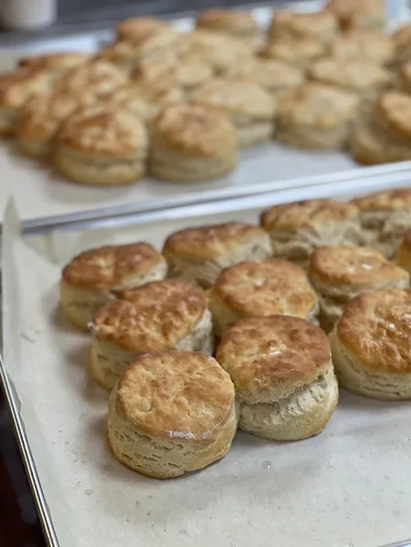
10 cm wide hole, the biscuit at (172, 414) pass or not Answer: Yep
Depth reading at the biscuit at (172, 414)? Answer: 65.0 cm
